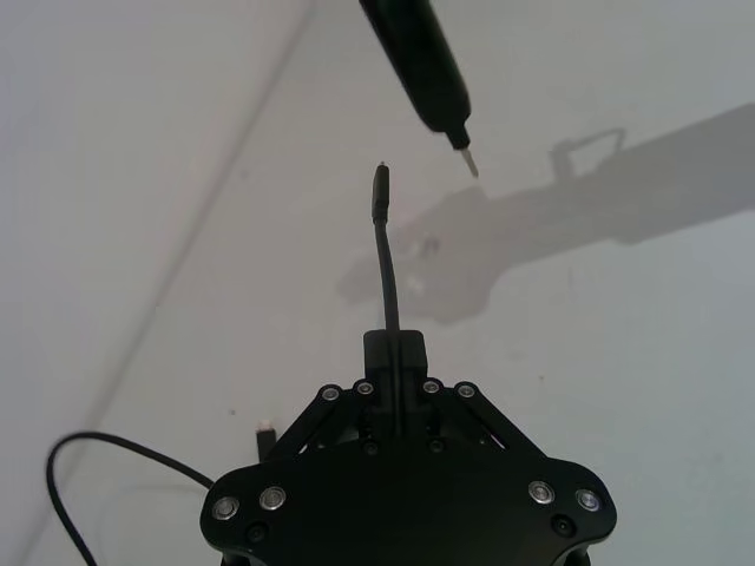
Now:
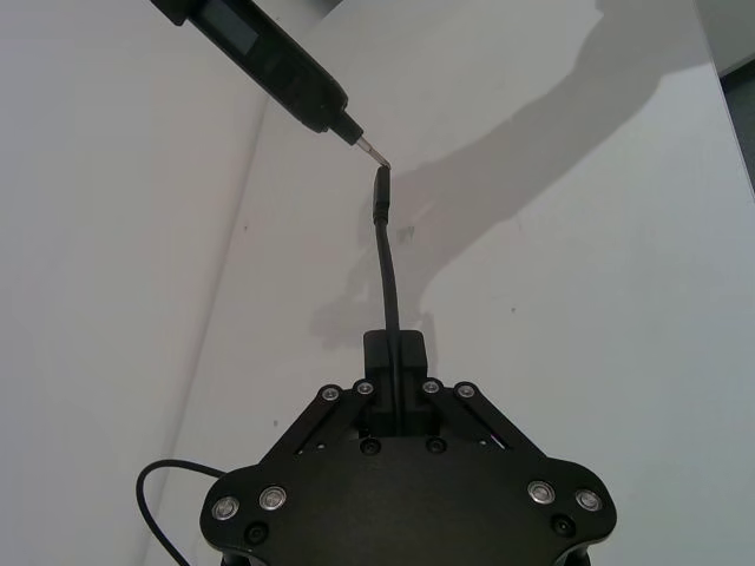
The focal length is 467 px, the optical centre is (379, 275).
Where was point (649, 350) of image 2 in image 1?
[717, 465]
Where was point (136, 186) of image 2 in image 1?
[112, 37]
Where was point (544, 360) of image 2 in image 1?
[575, 427]
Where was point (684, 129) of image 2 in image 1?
out of view
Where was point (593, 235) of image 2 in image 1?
[673, 286]
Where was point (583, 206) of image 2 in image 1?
[667, 244]
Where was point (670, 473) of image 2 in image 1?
out of view
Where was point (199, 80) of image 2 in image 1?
out of view
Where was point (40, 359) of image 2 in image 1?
out of view
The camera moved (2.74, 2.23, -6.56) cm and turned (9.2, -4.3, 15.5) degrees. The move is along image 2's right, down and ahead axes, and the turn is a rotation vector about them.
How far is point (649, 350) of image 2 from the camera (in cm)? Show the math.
In image 1: (717, 465)
Lens distortion: small
Corrected for the turn = (717, 465) rotated by (-9.2, 4.3, -15.5) degrees = (856, 455)
Parallax in x = 856 - 649 = 207 px
Pixels from centre = 856 - 379 = 477 px
Depth = (focal length * move right - pixels from centre * move ahead) / parallax = (467 * 2.74 - 477 * (-6.56)) / 207 = (1279.58 - (-3129.12)) / 207 = 4408.7 / 207 = 21.3 cm
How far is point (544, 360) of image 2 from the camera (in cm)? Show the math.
In image 1: (575, 427)
Lens distortion: small
Corrected for the turn = (575, 427) rotated by (-9.2, 4.3, -15.5) degrees = (679, 452)
Parallax in x = 679 - 544 = 135 px
Pixels from centre = 679 - 379 = 300 px
Depth = (focal length * move right - pixels from centre * move ahead) / parallax = (467 * 2.74 - 300 * (-6.56)) / 135 = (1279.58 - (-1968)) / 135 = 3247.58 / 135 = 24.1 cm
